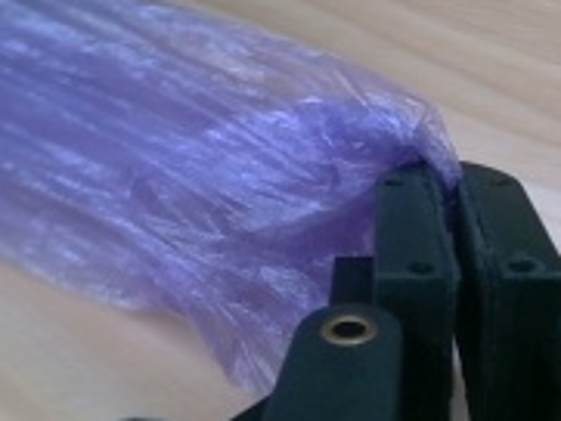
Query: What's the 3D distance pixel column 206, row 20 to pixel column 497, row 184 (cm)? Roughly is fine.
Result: 10 cm
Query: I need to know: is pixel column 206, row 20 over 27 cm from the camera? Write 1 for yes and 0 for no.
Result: 0
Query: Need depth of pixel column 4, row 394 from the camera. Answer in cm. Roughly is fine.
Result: 13 cm
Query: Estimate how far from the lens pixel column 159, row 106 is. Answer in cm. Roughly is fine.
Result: 15 cm
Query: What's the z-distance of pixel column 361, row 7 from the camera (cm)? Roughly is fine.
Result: 17 cm
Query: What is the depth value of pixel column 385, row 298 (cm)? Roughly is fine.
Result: 7 cm
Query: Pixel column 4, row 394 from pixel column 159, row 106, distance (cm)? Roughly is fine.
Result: 6 cm
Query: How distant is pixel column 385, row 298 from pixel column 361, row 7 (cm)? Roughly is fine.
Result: 12 cm
